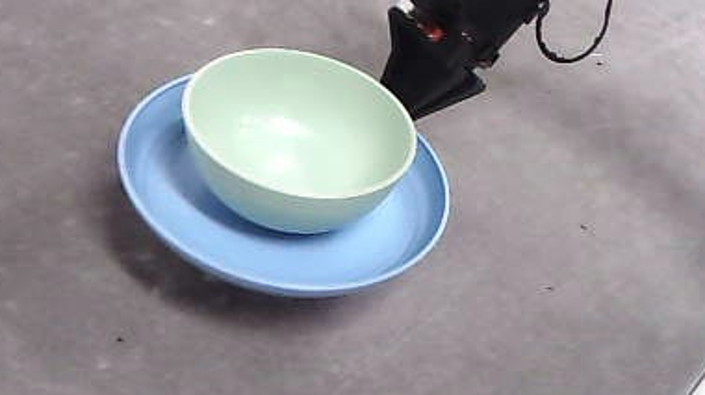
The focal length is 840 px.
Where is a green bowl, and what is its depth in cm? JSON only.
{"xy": [299, 141], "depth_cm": 56.2}
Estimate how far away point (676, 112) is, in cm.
78.3
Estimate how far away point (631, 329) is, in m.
0.563
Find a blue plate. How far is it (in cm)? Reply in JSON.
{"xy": [340, 262], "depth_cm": 52.2}
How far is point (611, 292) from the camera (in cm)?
58.6
